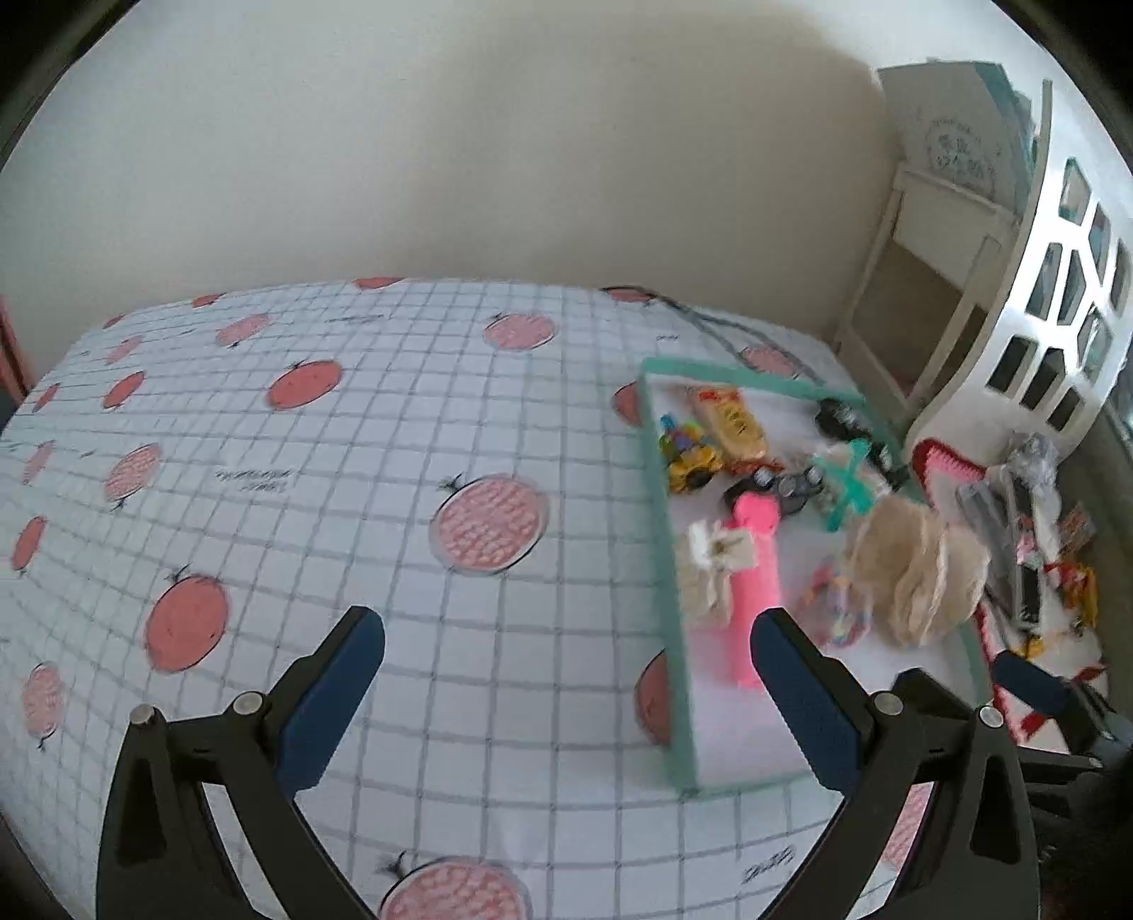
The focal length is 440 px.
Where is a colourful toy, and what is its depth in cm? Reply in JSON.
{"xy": [690, 455], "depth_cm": 25.3}
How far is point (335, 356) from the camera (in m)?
0.345
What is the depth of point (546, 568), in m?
0.236
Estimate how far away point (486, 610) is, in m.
0.216
